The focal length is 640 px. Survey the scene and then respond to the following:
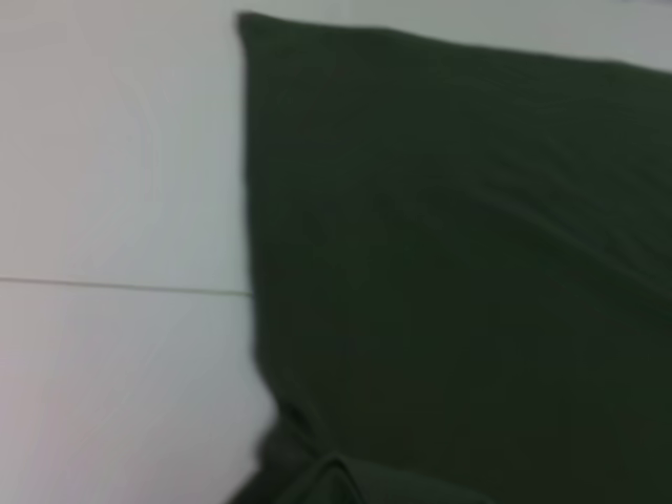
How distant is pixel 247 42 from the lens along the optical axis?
1.733ft

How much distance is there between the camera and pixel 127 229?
35.5 centimetres

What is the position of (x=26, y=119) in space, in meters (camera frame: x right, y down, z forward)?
(-0.191, -0.087, 0.410)

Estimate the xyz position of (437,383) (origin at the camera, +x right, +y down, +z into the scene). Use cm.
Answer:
(5.3, 6.2, 31.3)

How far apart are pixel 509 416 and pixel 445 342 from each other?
0.048 m

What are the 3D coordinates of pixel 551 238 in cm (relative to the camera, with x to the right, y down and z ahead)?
(14.4, -1.1, 41.6)

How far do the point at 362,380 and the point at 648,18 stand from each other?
69.7 centimetres

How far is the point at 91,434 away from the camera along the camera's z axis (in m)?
0.264

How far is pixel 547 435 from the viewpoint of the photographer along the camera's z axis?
304 millimetres

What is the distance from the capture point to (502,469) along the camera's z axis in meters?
0.284

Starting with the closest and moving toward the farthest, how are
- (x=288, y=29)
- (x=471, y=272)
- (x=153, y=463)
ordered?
(x=153, y=463) → (x=471, y=272) → (x=288, y=29)

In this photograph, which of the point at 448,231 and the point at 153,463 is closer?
the point at 153,463

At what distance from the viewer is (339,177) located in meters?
0.421

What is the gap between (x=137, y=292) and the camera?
1.062 ft

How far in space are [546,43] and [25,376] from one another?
58.8 cm

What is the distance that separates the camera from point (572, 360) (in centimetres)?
34.2

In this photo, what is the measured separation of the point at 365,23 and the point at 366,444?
455 millimetres

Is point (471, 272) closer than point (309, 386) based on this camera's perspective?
No

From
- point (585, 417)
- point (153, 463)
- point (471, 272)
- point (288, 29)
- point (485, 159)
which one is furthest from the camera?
point (288, 29)

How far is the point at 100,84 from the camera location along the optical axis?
455 millimetres

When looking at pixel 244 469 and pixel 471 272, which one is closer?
pixel 244 469

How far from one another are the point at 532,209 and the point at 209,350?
24.6 centimetres

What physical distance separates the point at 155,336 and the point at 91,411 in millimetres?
47
